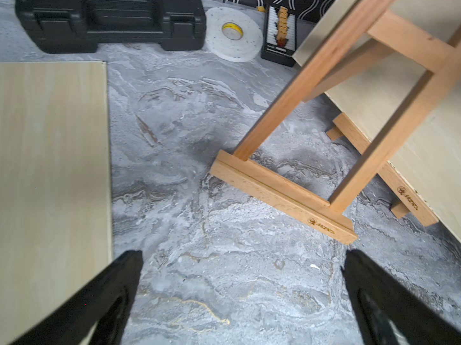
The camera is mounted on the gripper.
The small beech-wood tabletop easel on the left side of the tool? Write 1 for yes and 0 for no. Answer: 0
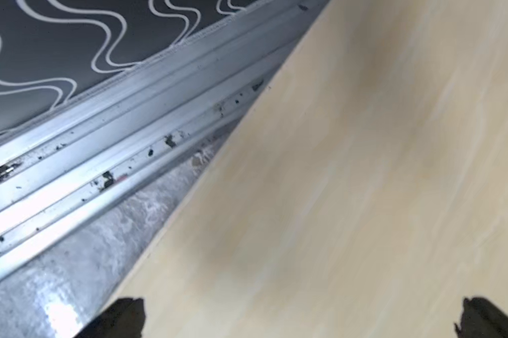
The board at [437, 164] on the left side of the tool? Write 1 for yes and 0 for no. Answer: 0
